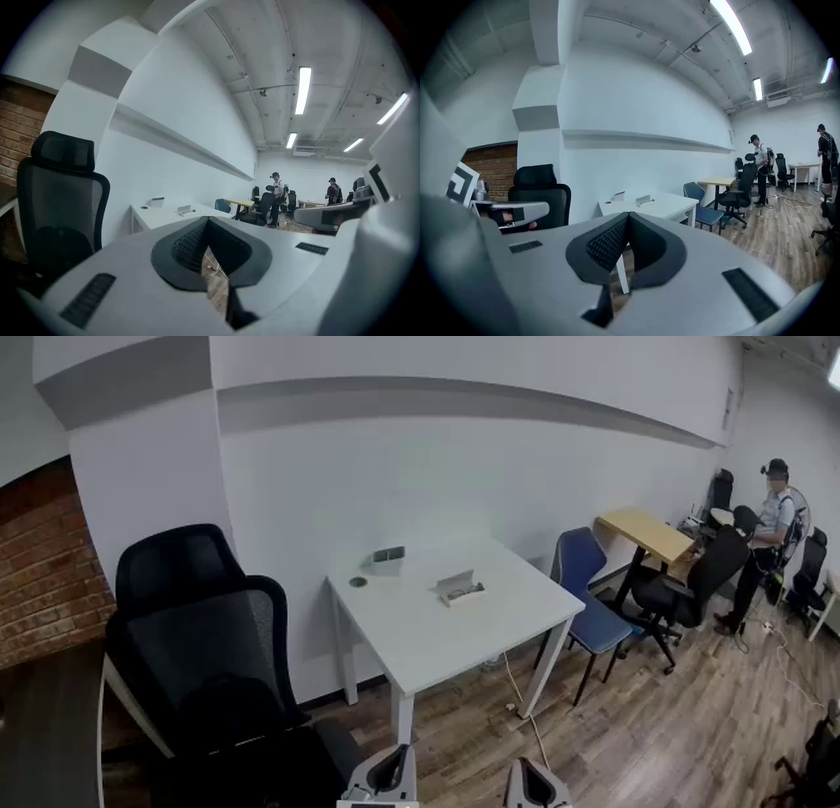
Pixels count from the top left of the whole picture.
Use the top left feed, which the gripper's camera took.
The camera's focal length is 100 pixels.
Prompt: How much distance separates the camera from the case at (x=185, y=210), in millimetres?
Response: Approx. 803 mm

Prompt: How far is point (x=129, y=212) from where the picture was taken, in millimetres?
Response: Approx. 650 mm

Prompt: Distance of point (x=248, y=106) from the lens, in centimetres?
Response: Approx. 201.0 cm

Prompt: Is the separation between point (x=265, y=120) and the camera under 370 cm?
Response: Yes

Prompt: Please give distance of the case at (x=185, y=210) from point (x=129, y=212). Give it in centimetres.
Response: Approx. 47.7 cm

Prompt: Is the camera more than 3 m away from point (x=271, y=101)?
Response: No

